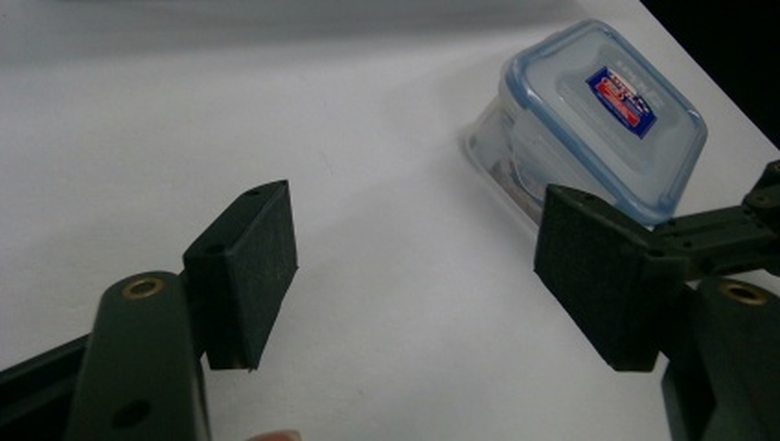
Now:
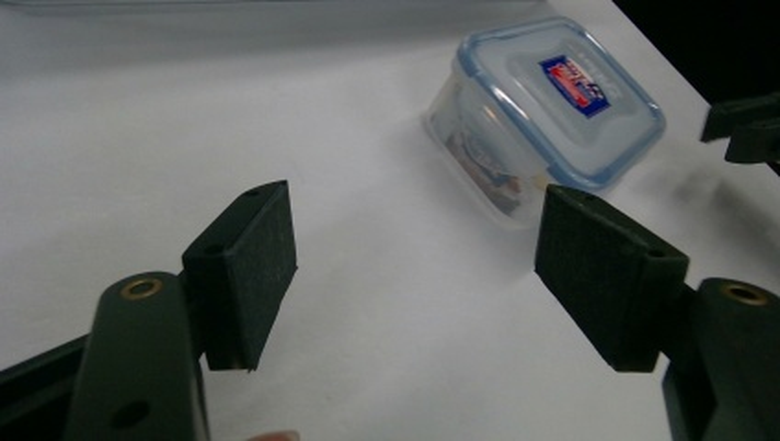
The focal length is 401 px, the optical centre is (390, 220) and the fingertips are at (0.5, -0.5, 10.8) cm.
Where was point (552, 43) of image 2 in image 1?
[592, 53]
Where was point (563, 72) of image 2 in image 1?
[609, 88]
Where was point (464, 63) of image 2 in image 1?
[515, 90]
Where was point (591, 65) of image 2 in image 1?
[630, 73]
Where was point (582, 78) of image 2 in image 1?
[626, 91]
